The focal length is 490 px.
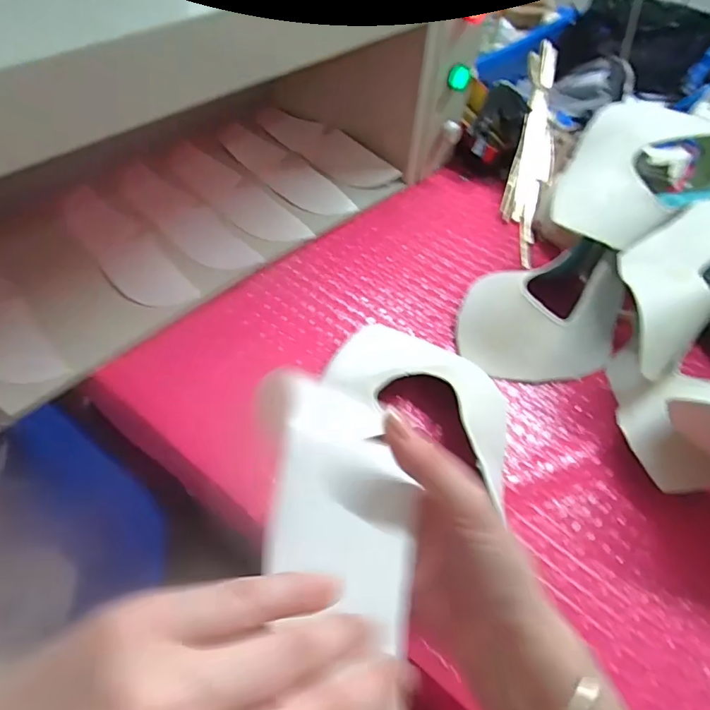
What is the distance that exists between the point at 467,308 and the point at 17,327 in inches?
18.66

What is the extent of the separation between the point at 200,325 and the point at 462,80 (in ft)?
1.486

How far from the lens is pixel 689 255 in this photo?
19.30 inches

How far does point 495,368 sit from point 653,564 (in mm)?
224

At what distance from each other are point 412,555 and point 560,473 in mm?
297

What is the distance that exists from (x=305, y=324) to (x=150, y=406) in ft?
0.593

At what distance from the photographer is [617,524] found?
42.9cm

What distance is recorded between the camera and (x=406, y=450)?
0.211 metres

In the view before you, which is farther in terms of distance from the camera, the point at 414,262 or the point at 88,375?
the point at 414,262

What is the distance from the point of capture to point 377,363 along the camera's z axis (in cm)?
48.0

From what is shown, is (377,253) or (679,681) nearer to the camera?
(679,681)

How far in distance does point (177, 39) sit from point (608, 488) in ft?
2.430

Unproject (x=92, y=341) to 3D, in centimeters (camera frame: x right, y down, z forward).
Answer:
(-26.8, -1.3, 50.3)

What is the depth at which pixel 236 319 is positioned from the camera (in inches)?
21.43

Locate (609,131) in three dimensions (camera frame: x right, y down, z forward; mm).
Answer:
(293, -258, 569)

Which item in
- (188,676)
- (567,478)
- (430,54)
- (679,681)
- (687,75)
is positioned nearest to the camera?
(188,676)

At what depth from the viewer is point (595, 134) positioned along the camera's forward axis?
576 millimetres

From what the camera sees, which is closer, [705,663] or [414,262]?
[705,663]

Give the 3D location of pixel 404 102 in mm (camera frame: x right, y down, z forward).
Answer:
(62, -321, 628)

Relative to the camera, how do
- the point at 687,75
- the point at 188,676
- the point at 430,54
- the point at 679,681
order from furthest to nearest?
the point at 687,75, the point at 430,54, the point at 679,681, the point at 188,676

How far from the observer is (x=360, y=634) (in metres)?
0.151

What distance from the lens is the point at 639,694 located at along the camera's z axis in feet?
1.157

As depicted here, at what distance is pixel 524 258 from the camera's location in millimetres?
636
